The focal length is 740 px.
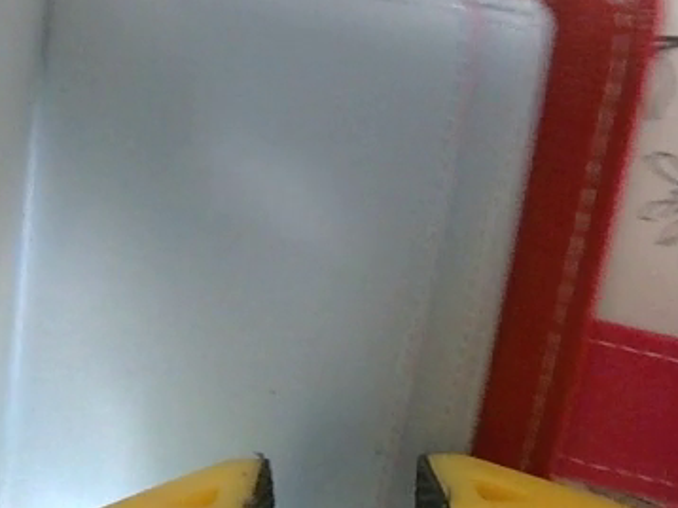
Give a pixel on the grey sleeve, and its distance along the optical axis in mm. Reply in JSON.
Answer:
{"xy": [239, 190], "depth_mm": 95}

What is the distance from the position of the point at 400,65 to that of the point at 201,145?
1.09 inches

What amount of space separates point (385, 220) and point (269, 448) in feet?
0.118

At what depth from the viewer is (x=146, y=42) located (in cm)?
9.4

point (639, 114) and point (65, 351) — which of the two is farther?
point (65, 351)

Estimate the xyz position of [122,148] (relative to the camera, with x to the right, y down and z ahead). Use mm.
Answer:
(-29, -14, 98)

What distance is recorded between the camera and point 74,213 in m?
0.102

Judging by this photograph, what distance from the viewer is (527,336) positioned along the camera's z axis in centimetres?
9.4

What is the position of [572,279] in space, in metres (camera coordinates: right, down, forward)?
(0.029, 0.003, 0.091)

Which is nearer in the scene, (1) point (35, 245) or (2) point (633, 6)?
(2) point (633, 6)

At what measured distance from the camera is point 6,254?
0.334ft

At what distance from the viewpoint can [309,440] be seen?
0.331 feet

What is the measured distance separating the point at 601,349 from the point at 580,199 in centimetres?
1.9

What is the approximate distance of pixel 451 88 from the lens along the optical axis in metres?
0.086

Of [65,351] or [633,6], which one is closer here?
[633,6]

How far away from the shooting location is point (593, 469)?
9.6 centimetres

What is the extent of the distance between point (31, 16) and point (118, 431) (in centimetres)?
5.9

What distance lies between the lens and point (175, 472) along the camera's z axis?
107 mm
